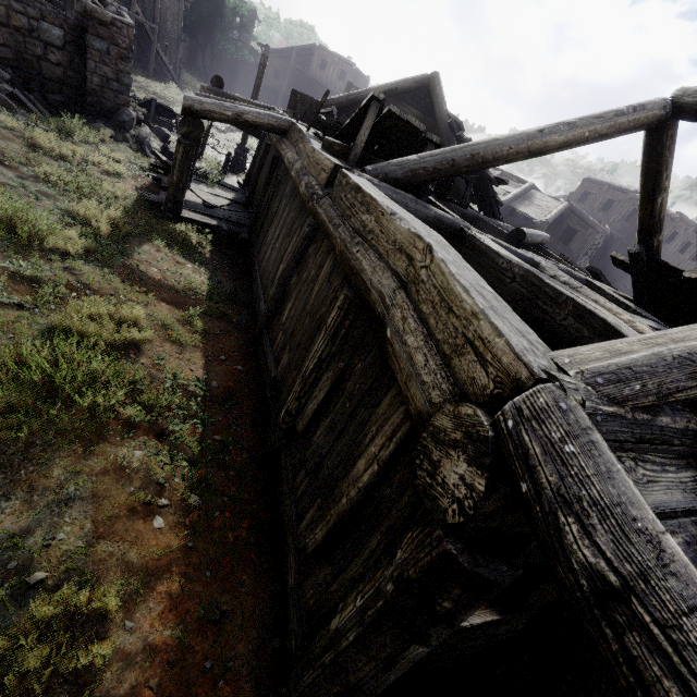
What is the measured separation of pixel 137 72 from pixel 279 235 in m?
35.4

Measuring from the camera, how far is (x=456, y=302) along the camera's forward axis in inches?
90.0

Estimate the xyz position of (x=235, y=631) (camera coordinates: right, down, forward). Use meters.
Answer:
(-1.02, 2.56, 3.15)

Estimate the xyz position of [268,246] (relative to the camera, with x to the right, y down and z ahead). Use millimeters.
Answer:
(-1788, -2275, 7785)

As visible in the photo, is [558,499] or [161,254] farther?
[161,254]

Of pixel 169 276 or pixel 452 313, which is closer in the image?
pixel 452 313

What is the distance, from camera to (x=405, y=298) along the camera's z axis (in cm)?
280

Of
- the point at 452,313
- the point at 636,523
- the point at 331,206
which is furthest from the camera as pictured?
the point at 331,206

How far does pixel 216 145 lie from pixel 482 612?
23531 mm

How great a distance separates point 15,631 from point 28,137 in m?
10.1

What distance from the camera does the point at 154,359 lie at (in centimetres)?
496

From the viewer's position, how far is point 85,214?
6883 millimetres

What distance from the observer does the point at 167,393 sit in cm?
452

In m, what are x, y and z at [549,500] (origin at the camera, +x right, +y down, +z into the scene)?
(0.81, 0.61, 1.40)

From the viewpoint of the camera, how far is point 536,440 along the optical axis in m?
1.51

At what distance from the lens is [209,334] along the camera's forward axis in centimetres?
604

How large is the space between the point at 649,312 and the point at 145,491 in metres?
11.4

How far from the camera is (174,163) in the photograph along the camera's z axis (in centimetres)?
844

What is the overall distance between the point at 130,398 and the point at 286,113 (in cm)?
1083

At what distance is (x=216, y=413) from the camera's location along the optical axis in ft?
15.7

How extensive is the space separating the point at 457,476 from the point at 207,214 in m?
10.2

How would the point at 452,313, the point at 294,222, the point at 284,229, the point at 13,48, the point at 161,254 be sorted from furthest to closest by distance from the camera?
the point at 13,48 > the point at 161,254 > the point at 284,229 > the point at 294,222 > the point at 452,313

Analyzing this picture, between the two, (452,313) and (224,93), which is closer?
(452,313)
